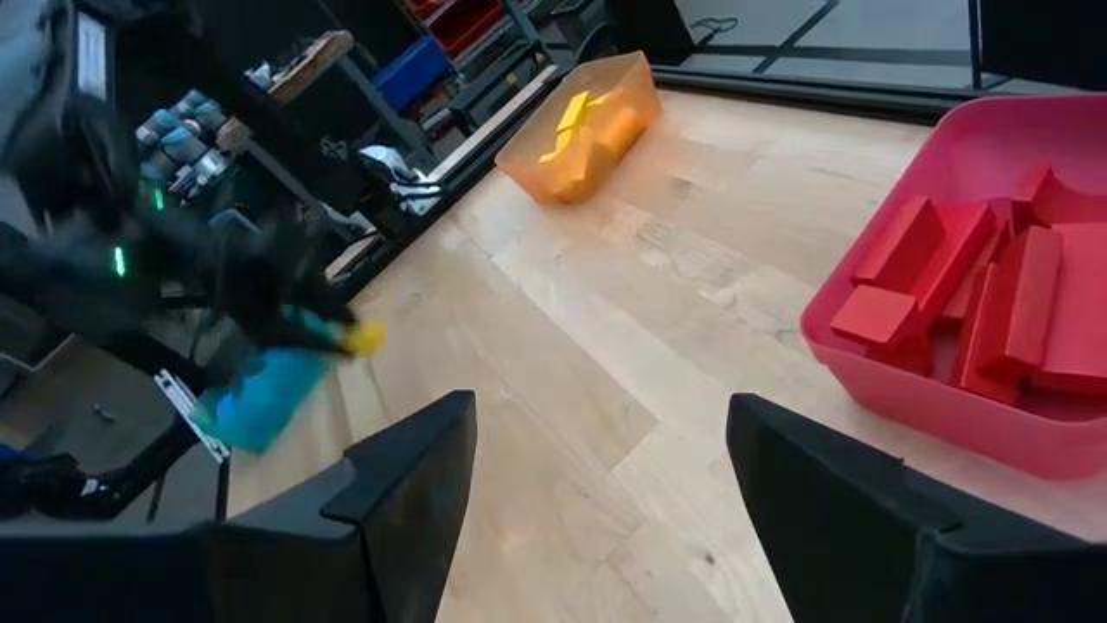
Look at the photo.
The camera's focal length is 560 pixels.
Q: For the slowest grab of the block near column 908, row 241, should the gripper parked at the left or right edge of the picture be used?
[1] right [2] left
A: 2
Q: If the camera had to face the red tray near column 1005, row 135 squarely, which way would it rotate, right or left?
[1] left [2] right
A: 2
Q: From the viewpoint of someone looking out from the camera, is the block near column 908, row 241 on their right or left?
[1] left [2] right
A: 2
